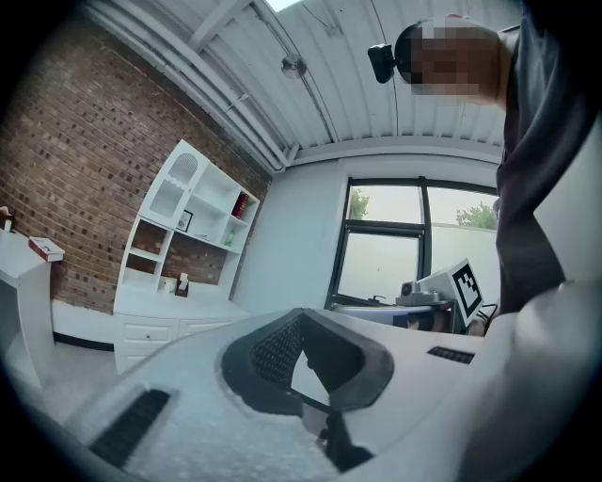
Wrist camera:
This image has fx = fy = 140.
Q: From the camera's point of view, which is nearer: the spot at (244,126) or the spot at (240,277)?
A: the spot at (244,126)
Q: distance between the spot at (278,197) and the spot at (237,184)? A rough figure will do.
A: 0.7 meters
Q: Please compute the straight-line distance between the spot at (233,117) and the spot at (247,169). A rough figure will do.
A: 0.7 meters
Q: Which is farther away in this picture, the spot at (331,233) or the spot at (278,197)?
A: the spot at (278,197)
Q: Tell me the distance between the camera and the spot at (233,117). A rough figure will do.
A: 1.1 meters
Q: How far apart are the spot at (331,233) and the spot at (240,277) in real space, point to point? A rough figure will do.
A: 1.3 meters
